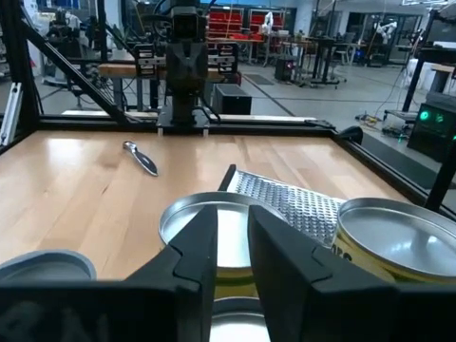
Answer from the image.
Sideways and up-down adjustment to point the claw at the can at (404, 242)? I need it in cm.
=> Lining up the fingers on the can at (404, 242) means moving them 15 cm right and 8 cm down.
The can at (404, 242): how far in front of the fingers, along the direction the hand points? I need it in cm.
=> Only counting the approach direction, the can at (404, 242) is forward of the fingertip plane by 11 cm.
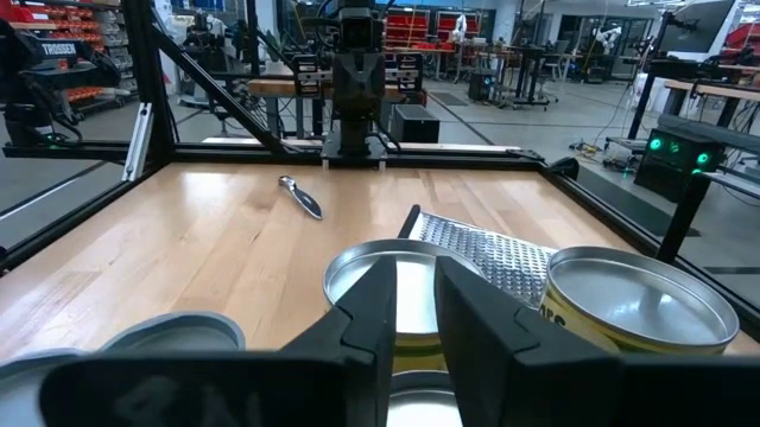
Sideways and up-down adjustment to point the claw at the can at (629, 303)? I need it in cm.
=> Lining up the fingers on the can at (629, 303) means moving them 15 cm right and 8 cm down.
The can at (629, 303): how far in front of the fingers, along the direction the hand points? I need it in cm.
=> Only counting the approach direction, the can at (629, 303) is forward of the fingertip plane by 11 cm.
